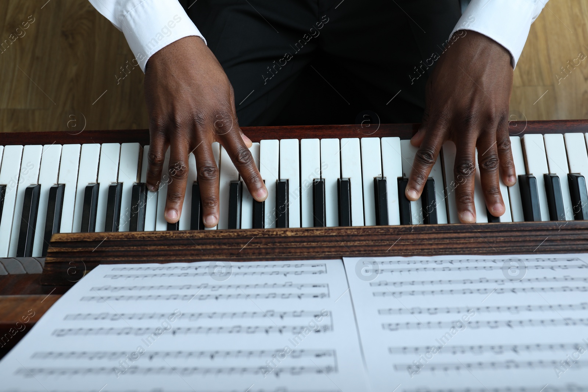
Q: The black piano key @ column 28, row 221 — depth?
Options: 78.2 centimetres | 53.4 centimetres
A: 53.4 centimetres
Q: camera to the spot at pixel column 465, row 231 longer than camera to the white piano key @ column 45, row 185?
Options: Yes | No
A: No
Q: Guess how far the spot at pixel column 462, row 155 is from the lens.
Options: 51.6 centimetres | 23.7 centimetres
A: 51.6 centimetres
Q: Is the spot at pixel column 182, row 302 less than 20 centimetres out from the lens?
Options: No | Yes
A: No
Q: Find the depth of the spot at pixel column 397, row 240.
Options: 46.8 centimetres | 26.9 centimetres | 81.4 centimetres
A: 46.8 centimetres
